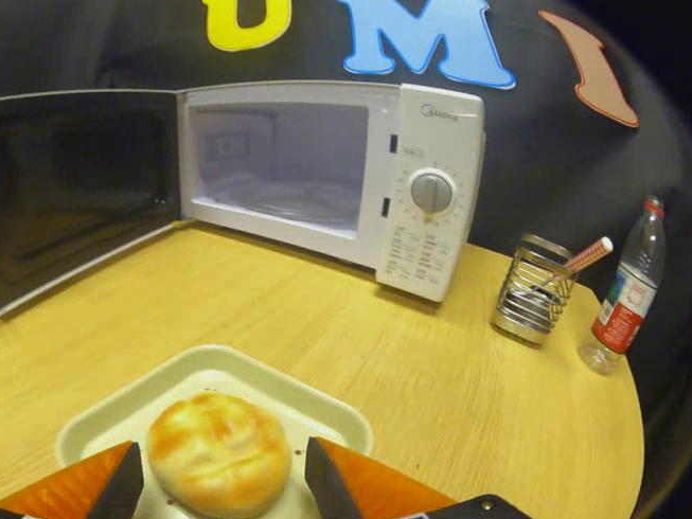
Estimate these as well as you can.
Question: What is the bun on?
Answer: The bun is on a pale tray.

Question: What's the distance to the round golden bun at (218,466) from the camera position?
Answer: 11.0cm, roughly.

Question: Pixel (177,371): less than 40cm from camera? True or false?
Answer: true

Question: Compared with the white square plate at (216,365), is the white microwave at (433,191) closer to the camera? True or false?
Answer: false

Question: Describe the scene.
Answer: A white microwave with its door open stands on a light wooden table, with a round golden bun on a pale tray in front of it. To the right are a metal wire holder with a striped stick in it and a clear plastic bottle with a red label. Colourful letters hang on a dark backdrop behind, and orange gripper fingers show at the bottom edge.

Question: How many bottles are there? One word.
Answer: One

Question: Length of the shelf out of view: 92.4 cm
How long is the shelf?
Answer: The shelf is 92.4 cm long.

